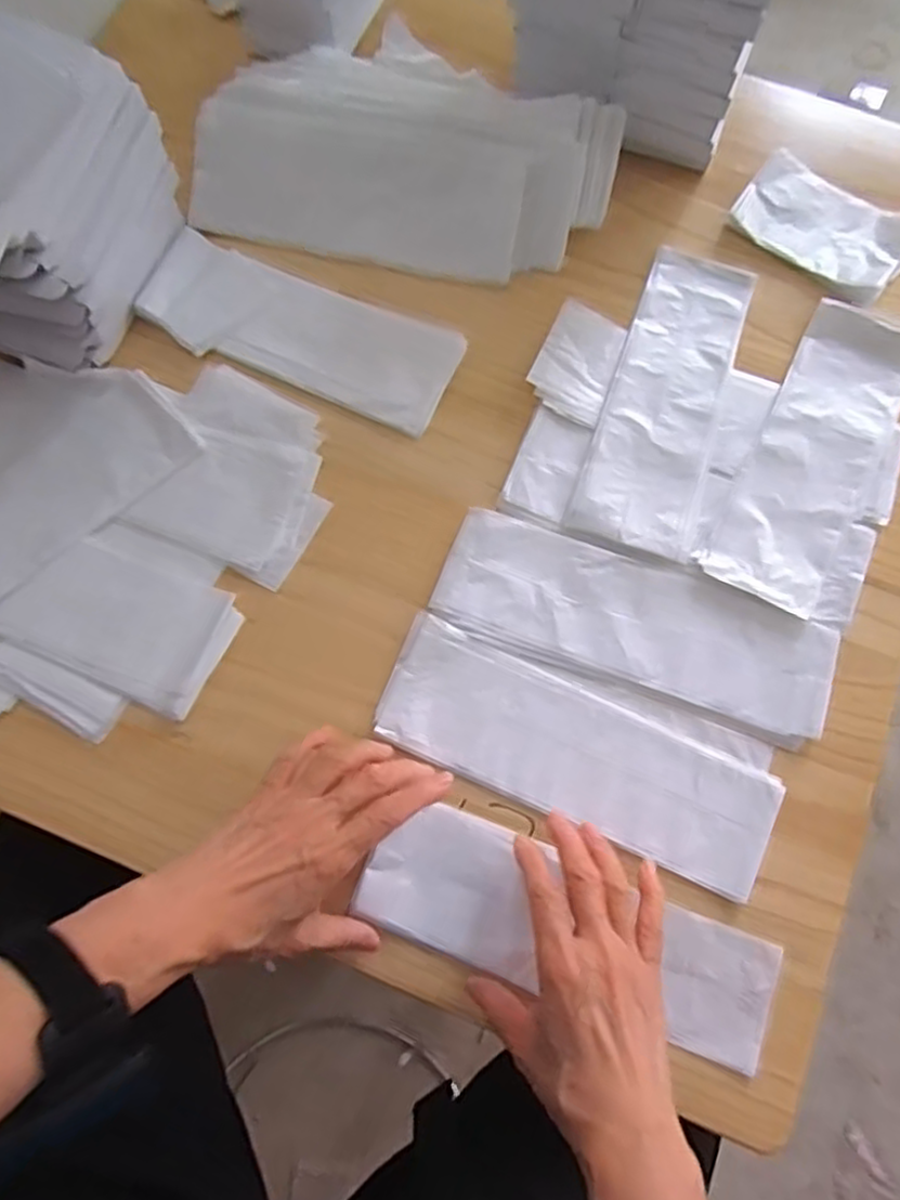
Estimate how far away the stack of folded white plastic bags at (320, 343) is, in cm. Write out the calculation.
Opposite edges: (151, 275), (445, 390)
True size: about 23.4 cm
Apparent size = sqrt((445 - 151)^2 + (390 - 275)^2) = 316 px
Focal length: about 760 px
Distance from the camera = focal length * true size / apparent size = 760 * 23.4 / 316 = 56.3 cm
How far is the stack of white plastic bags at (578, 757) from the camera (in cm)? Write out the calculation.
Opposite edges: (393, 669), (768, 846)
True size: about 26.7 cm
Apparent size = sqrt((768 - 393)^2 + (846 - 669)^2) = 415 px
Distance from the camera = focal length * true size / apparent size = 760 * 26.7 / 415 = 48.9 cm
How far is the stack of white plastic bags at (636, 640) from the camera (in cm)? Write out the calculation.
Opposite edges: (448, 554), (829, 690)
True size: about 27.1 cm
Apparent size = sqrt((829 - 448)^2 + (690 - 554)^2) = 405 px
Distance from the camera = focal length * true size / apparent size = 760 * 27.1 / 405 = 50.9 cm
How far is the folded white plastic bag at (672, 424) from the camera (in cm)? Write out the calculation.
Opposite edges: (710, 261), (625, 547)
True size: about 21.8 cm
Apparent size = sqrt((710 - 625)^2 + (547 - 261)^2) = 298 px
Distance from the camera = focal length * true size / apparent size = 760 * 21.8 / 298 = 55.6 cm
